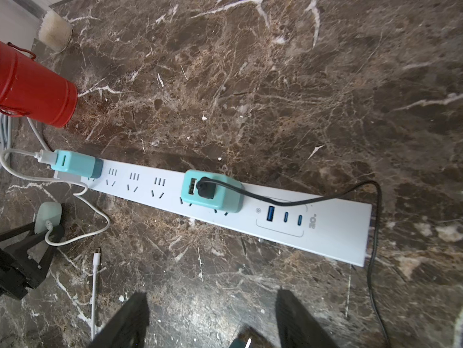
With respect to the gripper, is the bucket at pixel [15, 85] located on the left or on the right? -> left
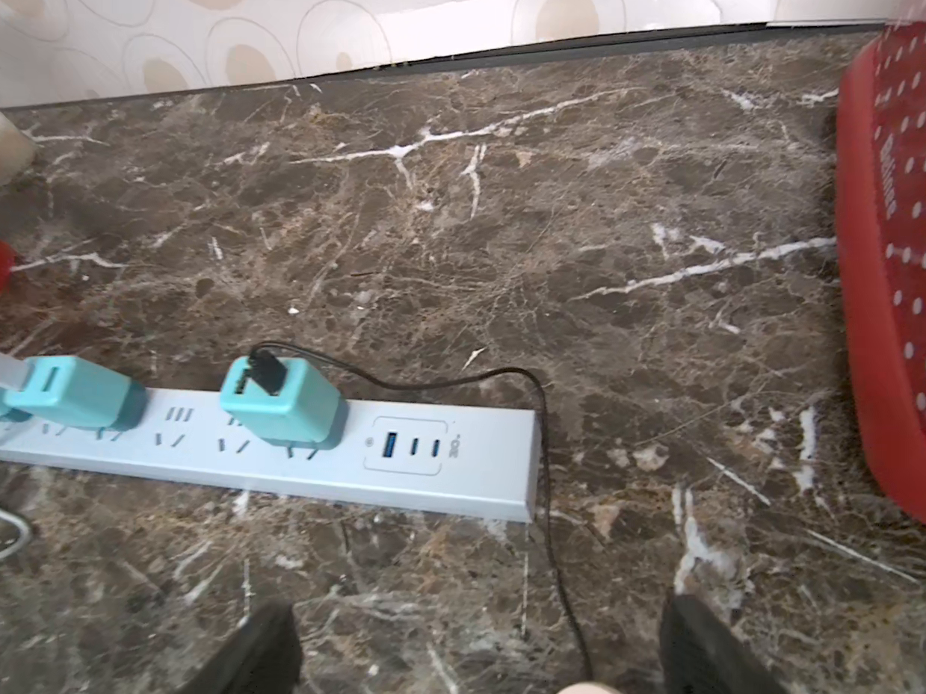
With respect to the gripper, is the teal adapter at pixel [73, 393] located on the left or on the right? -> left
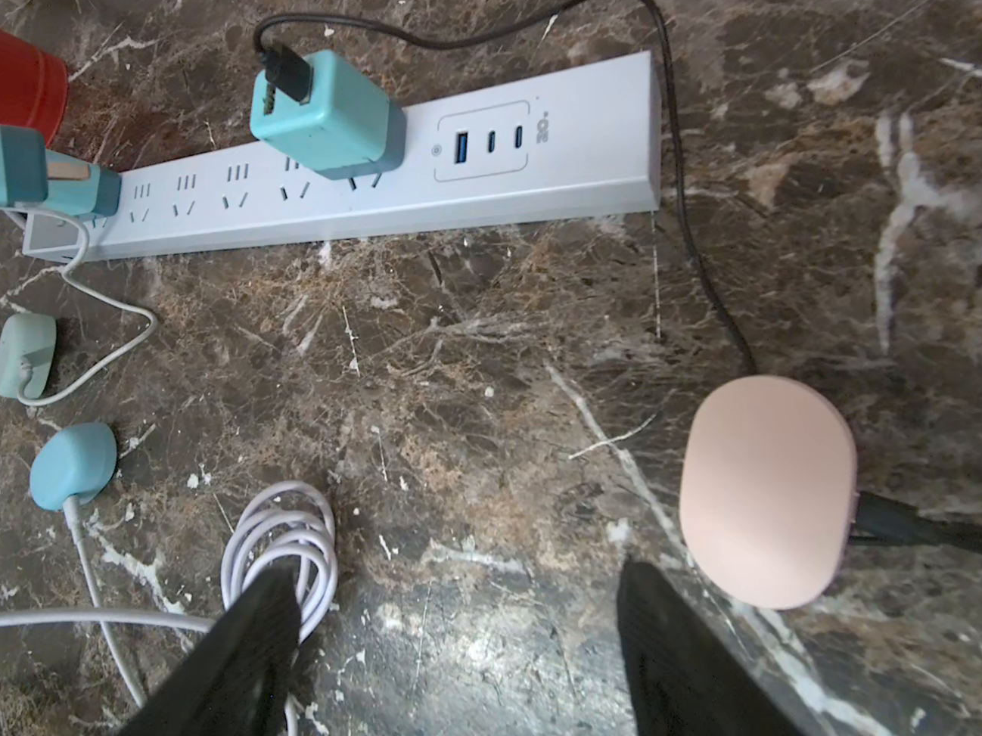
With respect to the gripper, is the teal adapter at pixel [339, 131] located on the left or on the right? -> left
